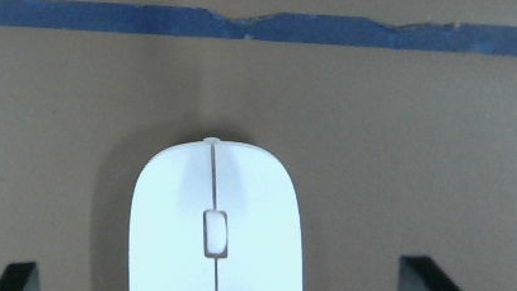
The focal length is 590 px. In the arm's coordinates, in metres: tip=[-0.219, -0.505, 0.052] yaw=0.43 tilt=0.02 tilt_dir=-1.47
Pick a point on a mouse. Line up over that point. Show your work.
Mouse: at (215, 228)
Going straight down, the gripper lands at: (209, 229)
Error right in the image ≈ 0.001 m
Error up in the image ≈ 0.000 m
Image right, in the arm's axes = (cos(yaw), sin(yaw)) = (cos(0.43), sin(0.43)) = (0.909, 0.417)
Image up, in the arm's axes = (-sin(yaw), cos(yaw)) = (-0.417, 0.909)
Move = error right × image right + error up × image up = 0.001 × (0.909, 0.417) + 0.000 × (-0.417, 0.909) = (0.001, 0.000) m
Goal = tip + move = (-0.219, -0.505) + (0.001, 0.000) = (-0.218, -0.505) m
Length of the move = √(0.001² + 0.000²) = 0.001 m
Lined up to begin with (within 0.02 m)? 0.001 < 0.02, so yes
